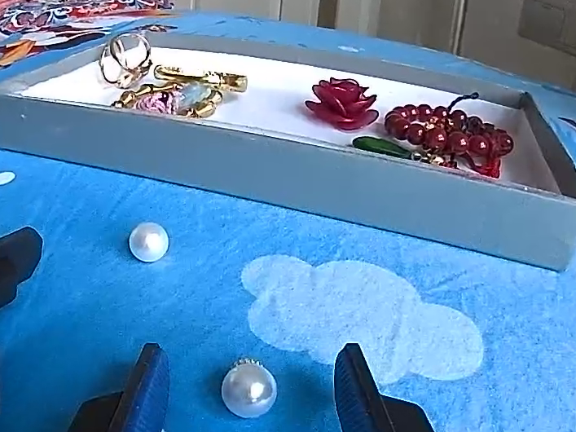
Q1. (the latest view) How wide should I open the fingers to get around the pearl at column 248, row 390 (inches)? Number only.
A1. 0.6

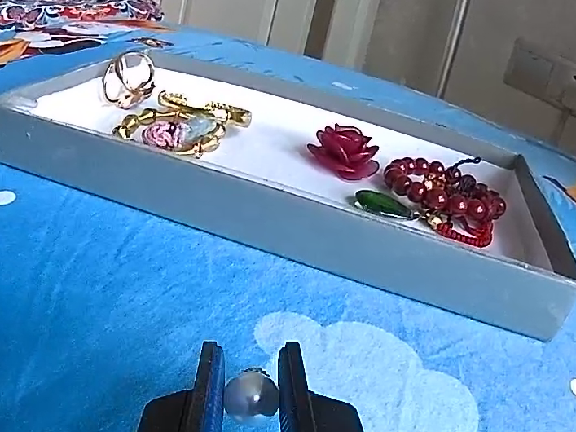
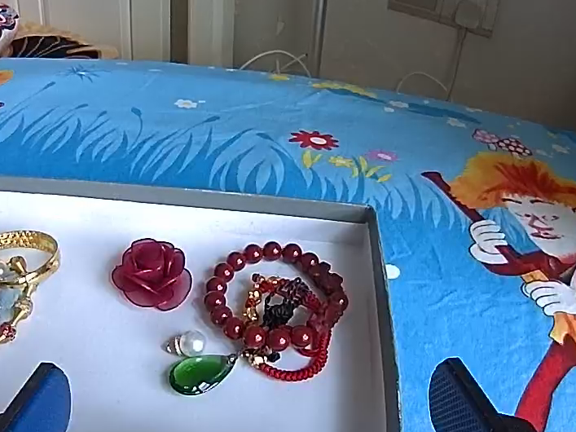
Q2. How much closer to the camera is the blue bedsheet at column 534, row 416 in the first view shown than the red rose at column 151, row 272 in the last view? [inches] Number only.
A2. 5.7

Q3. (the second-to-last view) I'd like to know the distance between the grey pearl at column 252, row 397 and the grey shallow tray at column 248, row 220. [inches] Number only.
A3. 3.9

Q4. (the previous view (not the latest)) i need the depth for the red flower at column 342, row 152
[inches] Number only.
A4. 11.2

